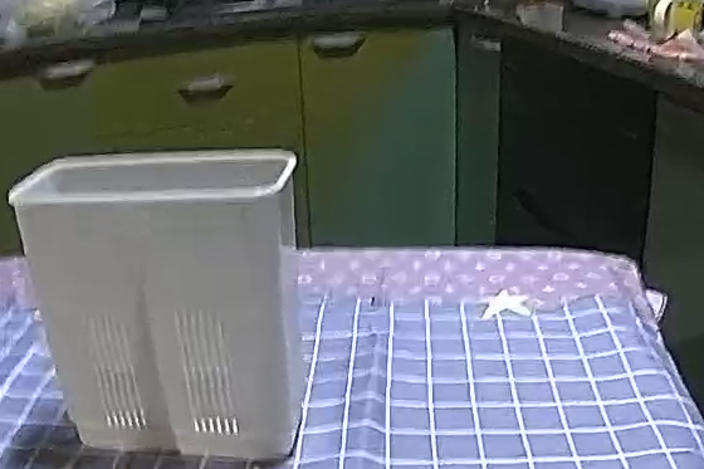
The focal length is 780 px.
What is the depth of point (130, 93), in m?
1.777
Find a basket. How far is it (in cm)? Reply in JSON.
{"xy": [162, 259], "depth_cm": 37.3}
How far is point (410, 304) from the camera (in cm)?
58.7
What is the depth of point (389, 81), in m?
1.896
